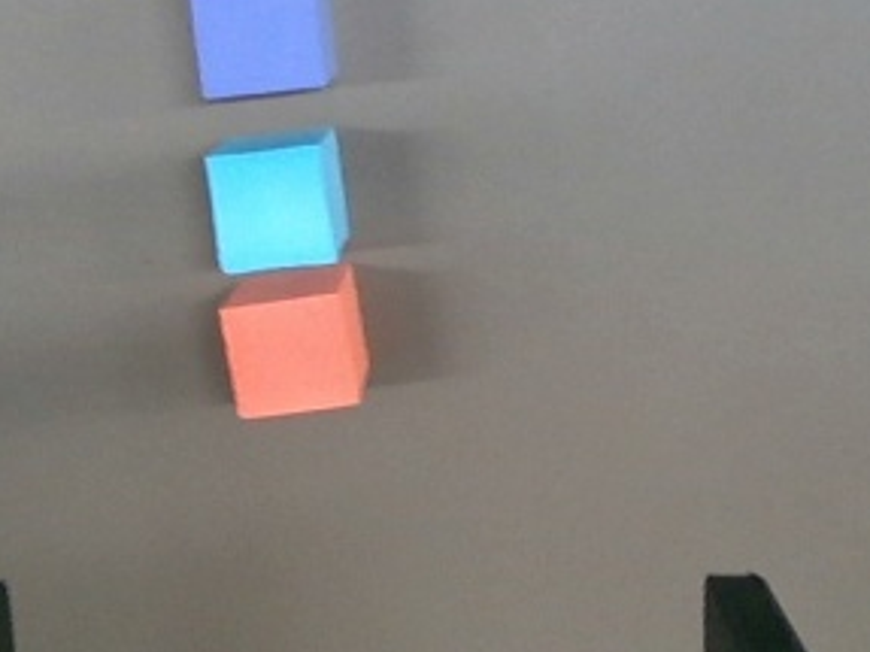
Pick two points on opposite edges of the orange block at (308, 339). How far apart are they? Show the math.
Actual size ≈ 7.0 cm
Edge pixels: (227, 351), (362, 332)
Size in the image = √((362 - 227)² + (351 - 332)²) = 136 px
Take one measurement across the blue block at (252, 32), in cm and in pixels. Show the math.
Actual size ≈ 6.6 cm
Edge pixels: (196, 39), (332, 23)
Size in the image = √((332 - 196)² + (39 - 23)²) = 137 px
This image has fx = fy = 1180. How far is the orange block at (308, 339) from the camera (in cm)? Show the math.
Depth = focal length × actual size / size in the image = 1180 × 7.0 / 136 = 60.7 cm
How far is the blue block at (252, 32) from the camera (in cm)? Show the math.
Depth = focal length × actual size / size in the image = 1180 × 6.6 / 137 = 56.8 cm
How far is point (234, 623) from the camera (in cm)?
69.4
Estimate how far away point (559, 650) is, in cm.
69.1
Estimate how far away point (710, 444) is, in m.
0.66
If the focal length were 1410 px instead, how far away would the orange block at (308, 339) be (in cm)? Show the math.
Depth = focal length × actual size / size in the image = 1410 × 7.0 / 136 = 72.6 cm
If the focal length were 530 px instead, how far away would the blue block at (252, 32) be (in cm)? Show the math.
Depth = focal length × actual size / size in the image = 530 × 6.6 / 137 = 25.5 cm
